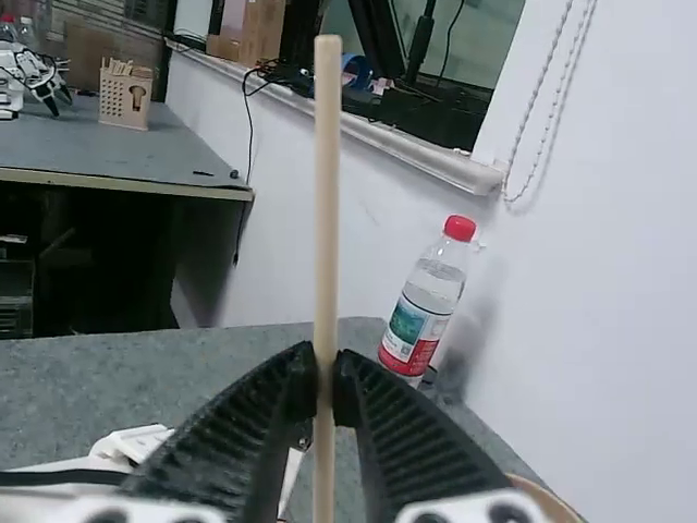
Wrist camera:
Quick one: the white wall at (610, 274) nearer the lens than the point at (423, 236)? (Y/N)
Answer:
Y
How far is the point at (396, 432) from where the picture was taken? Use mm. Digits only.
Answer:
94
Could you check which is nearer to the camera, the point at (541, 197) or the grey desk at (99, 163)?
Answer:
point at (541, 197)
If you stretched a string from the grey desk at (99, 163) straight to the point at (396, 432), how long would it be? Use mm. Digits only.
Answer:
1163
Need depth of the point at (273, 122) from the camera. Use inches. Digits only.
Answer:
39.3
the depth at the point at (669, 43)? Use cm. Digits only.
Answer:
41.4
